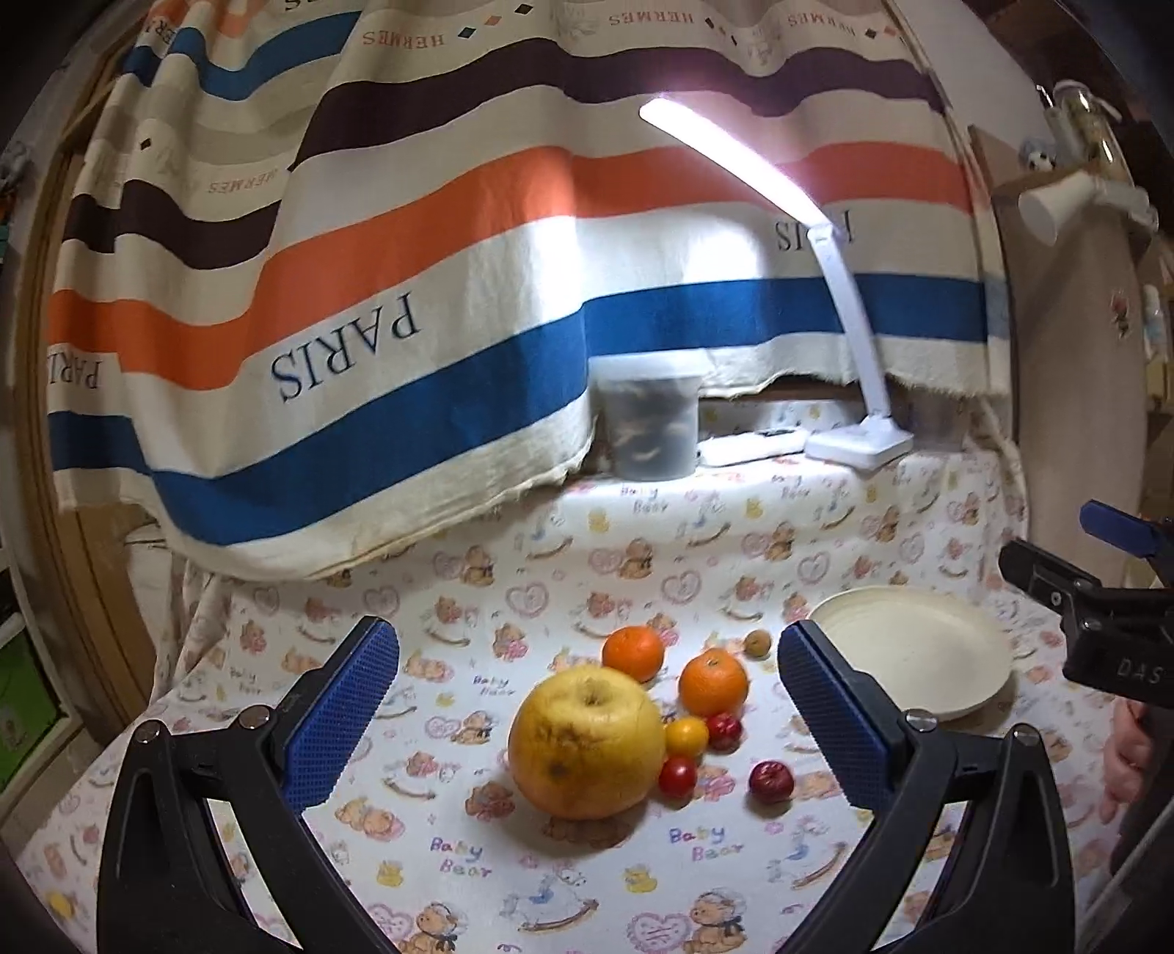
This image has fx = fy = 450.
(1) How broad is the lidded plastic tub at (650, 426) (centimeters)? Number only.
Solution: 8.5
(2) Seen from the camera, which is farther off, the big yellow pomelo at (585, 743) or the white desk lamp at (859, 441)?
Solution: white desk lamp
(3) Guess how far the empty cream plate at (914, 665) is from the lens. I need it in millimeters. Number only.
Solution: 273
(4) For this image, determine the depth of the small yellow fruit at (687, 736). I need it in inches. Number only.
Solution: 9.5
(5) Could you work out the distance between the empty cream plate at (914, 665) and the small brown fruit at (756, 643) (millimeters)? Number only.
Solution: 142
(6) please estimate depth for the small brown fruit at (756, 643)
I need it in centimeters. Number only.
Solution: 34.0
